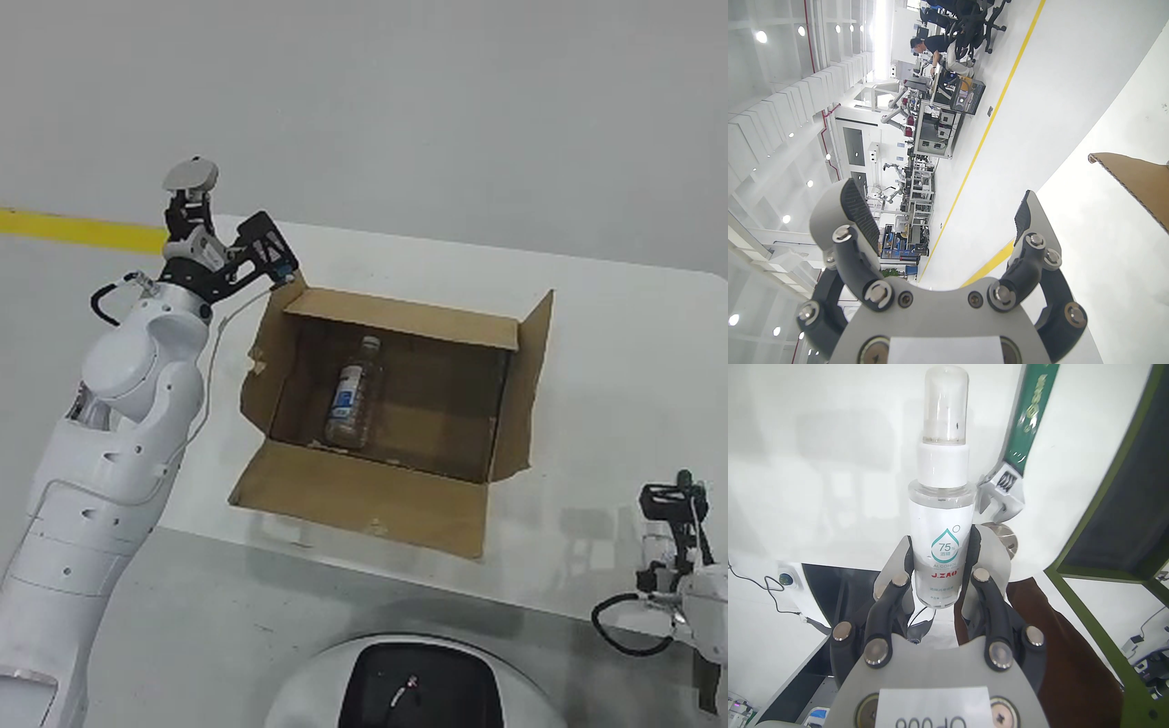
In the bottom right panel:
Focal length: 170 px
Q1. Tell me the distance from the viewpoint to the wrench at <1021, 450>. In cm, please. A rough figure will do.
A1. 12

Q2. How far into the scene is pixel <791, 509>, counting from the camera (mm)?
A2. 149

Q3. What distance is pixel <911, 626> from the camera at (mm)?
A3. 703

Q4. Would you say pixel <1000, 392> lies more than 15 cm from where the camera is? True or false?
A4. False.

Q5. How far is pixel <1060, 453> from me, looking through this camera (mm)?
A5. 124

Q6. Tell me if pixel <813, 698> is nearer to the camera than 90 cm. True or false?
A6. True.

